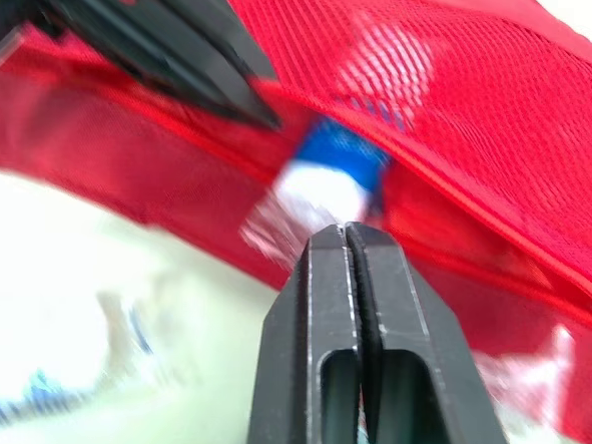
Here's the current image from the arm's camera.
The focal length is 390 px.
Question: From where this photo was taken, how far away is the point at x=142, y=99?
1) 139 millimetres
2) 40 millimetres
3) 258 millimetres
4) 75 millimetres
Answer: 1) 139 millimetres

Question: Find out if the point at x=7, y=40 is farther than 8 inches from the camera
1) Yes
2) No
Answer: 2) No

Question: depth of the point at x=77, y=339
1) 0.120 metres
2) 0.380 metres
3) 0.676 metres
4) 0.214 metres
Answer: 1) 0.120 metres

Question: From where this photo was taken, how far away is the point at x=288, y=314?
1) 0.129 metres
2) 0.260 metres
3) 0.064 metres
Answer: 3) 0.064 metres

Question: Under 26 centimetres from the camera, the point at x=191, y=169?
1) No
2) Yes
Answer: 2) Yes

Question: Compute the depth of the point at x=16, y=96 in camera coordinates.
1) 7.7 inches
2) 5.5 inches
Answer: 2) 5.5 inches

